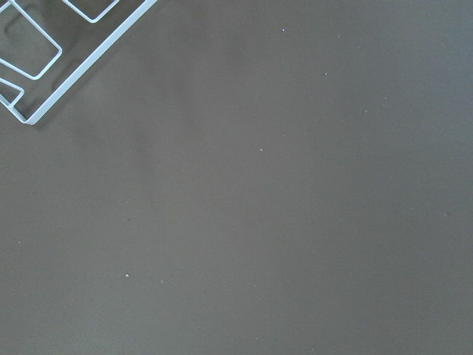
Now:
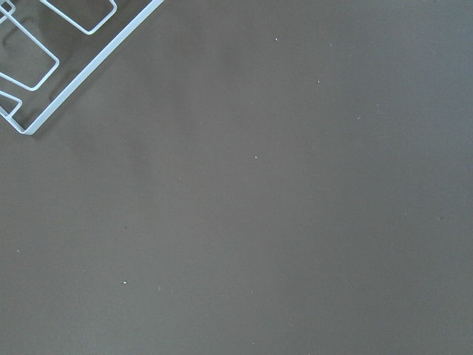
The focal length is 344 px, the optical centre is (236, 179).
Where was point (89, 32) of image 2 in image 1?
[93, 20]
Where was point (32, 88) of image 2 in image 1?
[34, 77]
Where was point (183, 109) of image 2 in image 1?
[188, 100]
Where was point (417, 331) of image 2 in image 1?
[423, 328]
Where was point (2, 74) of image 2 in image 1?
[4, 61]
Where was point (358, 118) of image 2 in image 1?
[366, 111]
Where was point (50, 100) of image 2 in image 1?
[53, 89]
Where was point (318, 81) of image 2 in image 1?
[325, 73]
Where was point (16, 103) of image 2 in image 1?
[18, 92]
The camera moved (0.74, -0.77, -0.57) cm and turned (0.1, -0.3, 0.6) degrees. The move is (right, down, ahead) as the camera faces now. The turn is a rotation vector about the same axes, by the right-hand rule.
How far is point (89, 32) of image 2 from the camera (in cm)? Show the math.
Match in image 1: (93, 20)
Lens distortion: small
Corrected for the turn = (93, 20) rotated by (-0.1, 0.3, -0.6) degrees = (94, 23)
Parallax in y = 23 - 32 = -9 px, too small to triangulate
Estimated depth: about 36.5 cm
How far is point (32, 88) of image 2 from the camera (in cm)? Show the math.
Match in image 1: (34, 77)
Lens distortion: small
Corrected for the turn = (34, 77) rotated by (-0.1, 0.3, -0.6) degrees = (35, 80)
Parallax in y = 80 - 88 = -8 px, too small to triangulate
Estimated depth: about 36.7 cm
